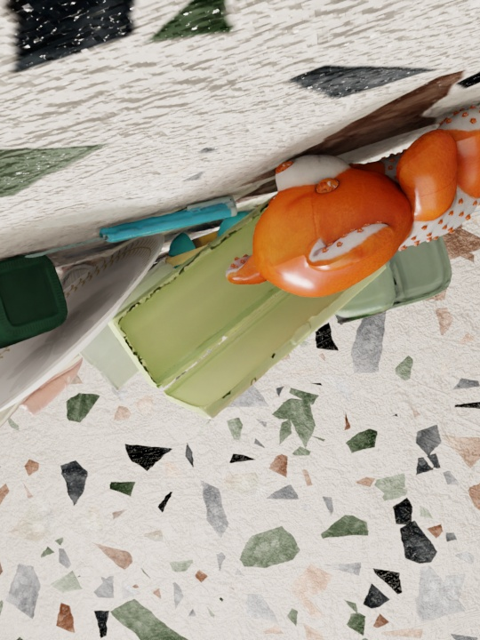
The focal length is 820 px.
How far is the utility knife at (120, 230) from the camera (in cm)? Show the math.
Edge pixels: (30, 254), (236, 206)
True span across the view ≈ 15.3 cm
Span in the image = √((236 − 30)² + (254 − 206)²) = 212 px
Depth = focal length × true span / span in the image = 820 × 15.3 / 212 = 59.2 cm
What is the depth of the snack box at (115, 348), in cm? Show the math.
Edge pixels: (174, 268), (93, 367)
True span across the view ≈ 11.8 cm
Span in the image = √((174 − 93)² + (367 − 268)²) = 128 px
Depth = focal length × true span / span in the image = 820 × 11.8 / 128 = 75.6 cm
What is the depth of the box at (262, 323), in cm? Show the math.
Edge pixels: (206, 414), (376, 271)
True span across the view ≈ 17.1 cm
Span in the image = √((376 − 206)² + (414 − 271)²) = 222 px
Depth = focal length × true span / span in the image = 820 × 17.1 / 222 = 63.2 cm
